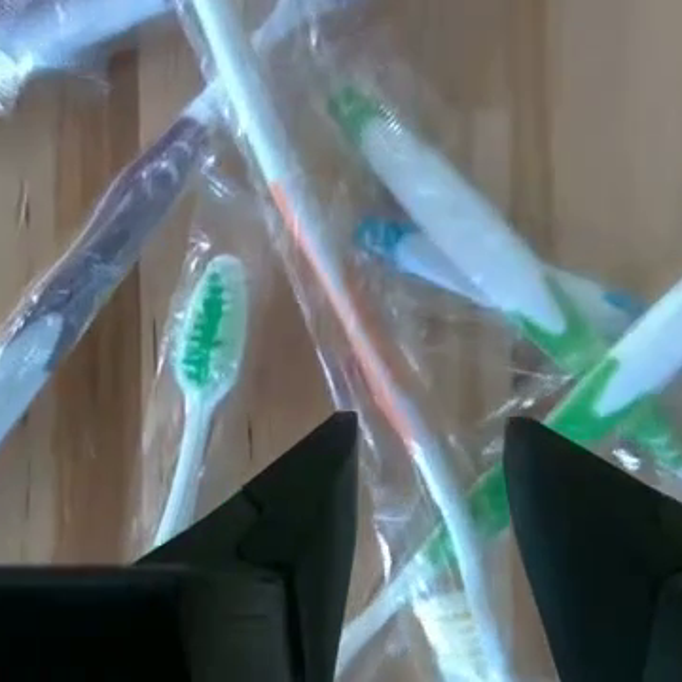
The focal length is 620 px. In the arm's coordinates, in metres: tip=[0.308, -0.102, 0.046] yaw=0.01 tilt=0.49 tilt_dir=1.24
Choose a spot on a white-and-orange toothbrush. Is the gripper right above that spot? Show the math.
White-and-orange toothbrush: pixel (374, 379)
Spot straight below the gripper: (402, 446)
Offset right in the image ≈ -0.006 m
Offset up in the image ≈ 0.015 m
Image right, in the arm's axes = (cos(yaw), sin(yaw)) = (cos(0.01), sin(0.01)) = (1.000, 0.010)
Image up, in the arm's axes = (-sin(yaw), cos(yaw)) = (-0.010, 1.000)
Move = offset right × image right + offset up × image up = -0.006 × (1.000, 0.010) + 0.015 × (-0.010, 1.000) = (-0.006, 0.015) m
Target = tip + move = (0.308, -0.102) + (-0.006, 0.015) = (0.302, -0.087) m
Length of the move = √((-0.006)² + 0.015²) = 0.016 m
Lined up (within 0.02 m)? 0.016 < 0.02, so yes
